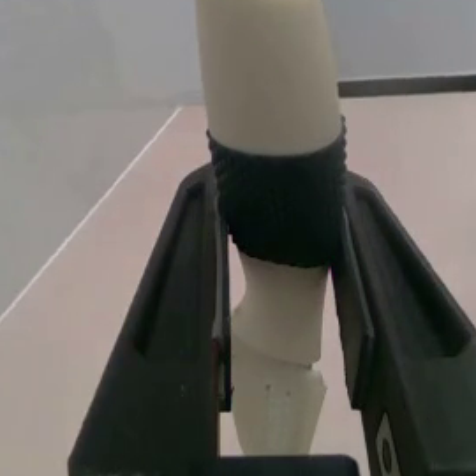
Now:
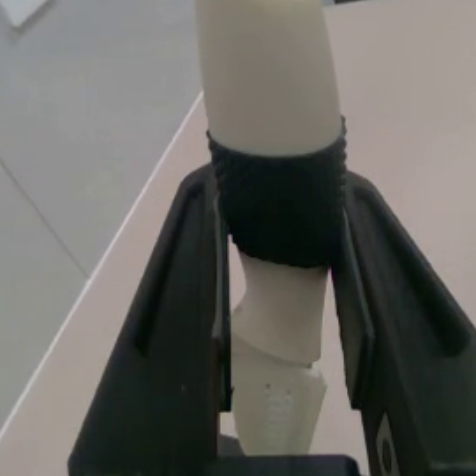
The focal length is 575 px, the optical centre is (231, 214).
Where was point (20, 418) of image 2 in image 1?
out of view
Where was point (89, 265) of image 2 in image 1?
out of view
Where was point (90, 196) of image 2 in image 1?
out of view
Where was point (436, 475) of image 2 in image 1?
on the gripper
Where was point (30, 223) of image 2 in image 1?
out of view
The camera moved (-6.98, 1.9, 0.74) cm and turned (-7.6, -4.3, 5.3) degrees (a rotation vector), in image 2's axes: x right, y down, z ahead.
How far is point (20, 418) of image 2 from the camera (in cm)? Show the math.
Same point in image 1: out of view, so can't triangulate
Depth by eye: about 57.0 cm
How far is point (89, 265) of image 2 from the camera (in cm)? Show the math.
Same point in image 1: out of view, so can't triangulate
Depth by eye: about 68.5 cm
